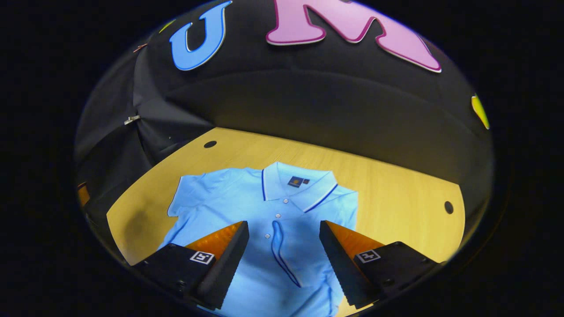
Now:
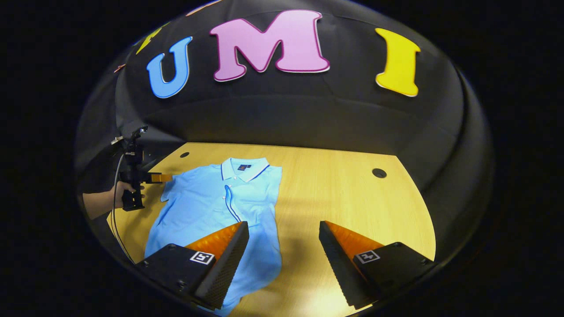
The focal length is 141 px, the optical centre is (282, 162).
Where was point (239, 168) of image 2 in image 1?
[290, 182]
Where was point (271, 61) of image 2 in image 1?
[368, 32]
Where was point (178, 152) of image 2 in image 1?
[203, 139]
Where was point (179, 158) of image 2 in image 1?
[203, 148]
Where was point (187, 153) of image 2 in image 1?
[214, 142]
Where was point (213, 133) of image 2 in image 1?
[254, 120]
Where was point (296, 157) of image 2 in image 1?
[370, 175]
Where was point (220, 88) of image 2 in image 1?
[275, 55]
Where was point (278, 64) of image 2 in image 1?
[380, 40]
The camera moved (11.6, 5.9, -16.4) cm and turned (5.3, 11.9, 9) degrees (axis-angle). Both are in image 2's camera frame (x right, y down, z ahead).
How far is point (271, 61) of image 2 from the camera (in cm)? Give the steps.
Match in image 1: (368, 32)
Lens distortion: too large to triangulate
Depth by eye ~ 30.8 cm
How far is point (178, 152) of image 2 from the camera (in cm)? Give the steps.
Match in image 1: (203, 139)
Lens distortion: too large to triangulate
Depth by eye ~ 63.5 cm
